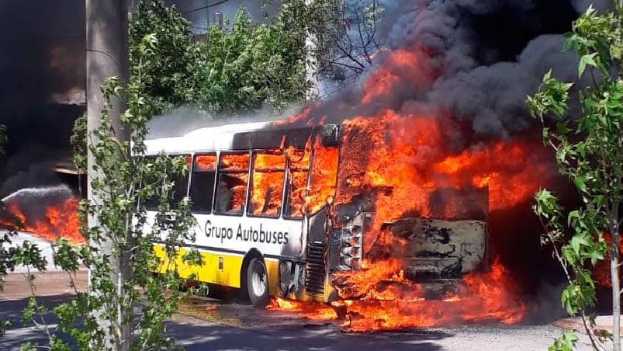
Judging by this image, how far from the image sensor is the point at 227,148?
1335cm

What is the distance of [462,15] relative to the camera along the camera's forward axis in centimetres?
1268

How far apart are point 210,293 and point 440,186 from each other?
576 centimetres

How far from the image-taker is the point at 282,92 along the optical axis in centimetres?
1928

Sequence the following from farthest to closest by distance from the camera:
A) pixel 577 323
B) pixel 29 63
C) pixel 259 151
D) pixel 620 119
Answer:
pixel 29 63
pixel 259 151
pixel 577 323
pixel 620 119

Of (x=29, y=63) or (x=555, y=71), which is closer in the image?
(x=555, y=71)

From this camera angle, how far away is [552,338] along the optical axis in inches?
390

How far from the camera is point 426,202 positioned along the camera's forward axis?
11.0 metres

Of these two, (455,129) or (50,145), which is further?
(50,145)

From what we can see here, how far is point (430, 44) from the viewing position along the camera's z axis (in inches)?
490

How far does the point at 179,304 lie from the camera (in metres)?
5.01

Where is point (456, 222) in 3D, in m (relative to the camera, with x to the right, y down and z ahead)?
(2.01, 0.65, 11.18)

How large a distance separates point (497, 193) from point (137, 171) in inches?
328

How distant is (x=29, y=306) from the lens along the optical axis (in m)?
5.02

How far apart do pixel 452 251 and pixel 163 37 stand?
38.5 ft

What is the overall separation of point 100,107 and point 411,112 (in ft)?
21.9

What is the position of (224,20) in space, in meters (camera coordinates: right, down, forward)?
(-2.65, -4.73, 24.62)

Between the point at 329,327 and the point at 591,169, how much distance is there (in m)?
7.37

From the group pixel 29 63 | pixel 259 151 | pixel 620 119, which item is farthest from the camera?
pixel 29 63

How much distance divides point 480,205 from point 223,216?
434cm

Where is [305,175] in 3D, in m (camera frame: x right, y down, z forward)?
(-0.09, 0.01, 11.45)

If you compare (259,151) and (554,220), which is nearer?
(554,220)

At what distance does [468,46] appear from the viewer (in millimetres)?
12375
